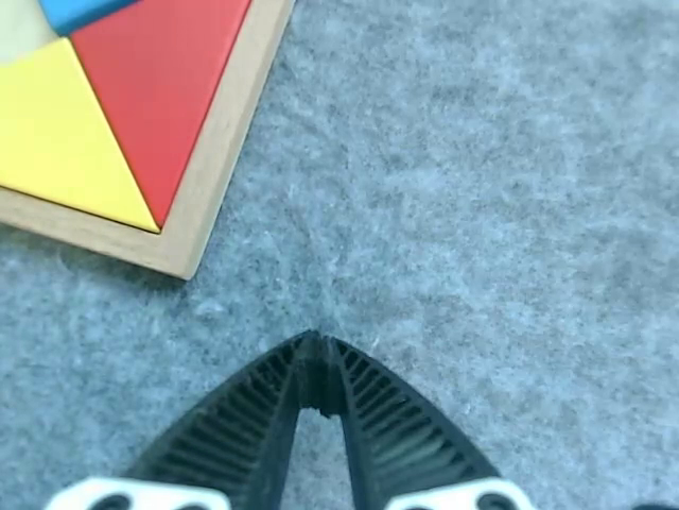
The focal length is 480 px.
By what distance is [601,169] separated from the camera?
0.466 ft

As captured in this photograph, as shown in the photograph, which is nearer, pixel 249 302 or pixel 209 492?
pixel 209 492

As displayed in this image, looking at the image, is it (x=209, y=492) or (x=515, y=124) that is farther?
(x=515, y=124)

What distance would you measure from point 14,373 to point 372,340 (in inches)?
3.96

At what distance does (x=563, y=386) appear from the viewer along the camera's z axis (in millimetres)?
133

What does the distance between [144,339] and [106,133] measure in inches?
2.34

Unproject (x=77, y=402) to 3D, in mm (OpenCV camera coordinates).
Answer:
(-75, 40, 132)

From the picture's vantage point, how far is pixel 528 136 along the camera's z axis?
5.69 inches

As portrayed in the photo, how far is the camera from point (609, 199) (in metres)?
0.14

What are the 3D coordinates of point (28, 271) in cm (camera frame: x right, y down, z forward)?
(-9.4, 0.5, 13.9)

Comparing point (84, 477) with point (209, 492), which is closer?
point (209, 492)

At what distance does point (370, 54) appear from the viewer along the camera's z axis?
5.93 inches

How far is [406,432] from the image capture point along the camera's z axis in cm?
9.0

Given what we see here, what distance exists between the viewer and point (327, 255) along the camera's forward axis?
0.14m

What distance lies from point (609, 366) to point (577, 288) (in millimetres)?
23

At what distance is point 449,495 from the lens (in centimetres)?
7.5

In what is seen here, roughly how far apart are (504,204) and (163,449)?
0.11 meters

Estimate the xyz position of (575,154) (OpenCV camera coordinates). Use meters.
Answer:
(0.067, -0.030, 0.143)

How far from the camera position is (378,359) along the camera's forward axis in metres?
0.13

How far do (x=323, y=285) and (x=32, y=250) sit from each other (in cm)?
8.6

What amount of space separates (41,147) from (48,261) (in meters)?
0.03
